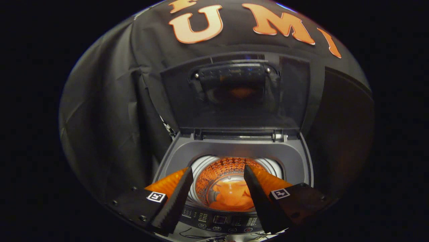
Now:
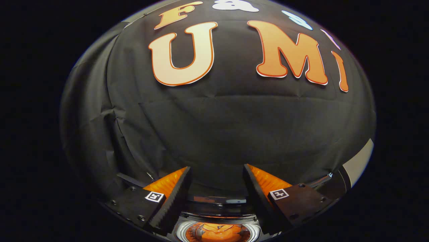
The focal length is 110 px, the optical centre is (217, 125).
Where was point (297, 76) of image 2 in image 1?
[285, 35]
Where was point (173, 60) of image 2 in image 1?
[191, 28]
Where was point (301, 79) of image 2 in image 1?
[290, 37]
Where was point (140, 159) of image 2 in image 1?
[161, 108]
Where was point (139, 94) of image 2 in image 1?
[163, 53]
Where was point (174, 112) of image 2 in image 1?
[194, 61]
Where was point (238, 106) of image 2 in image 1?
[244, 51]
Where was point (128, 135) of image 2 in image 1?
[152, 86]
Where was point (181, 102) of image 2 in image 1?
[200, 52]
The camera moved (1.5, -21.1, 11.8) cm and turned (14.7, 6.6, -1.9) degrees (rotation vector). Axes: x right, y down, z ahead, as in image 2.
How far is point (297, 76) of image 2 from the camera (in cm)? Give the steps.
Match in image 1: (285, 35)
Lens distortion: too large to triangulate
Depth by eye ≈ 30.6 cm
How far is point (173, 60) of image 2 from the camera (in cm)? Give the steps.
Match in image 1: (191, 28)
Lens distortion: too large to triangulate
Depth by eye ≈ 35.9 cm
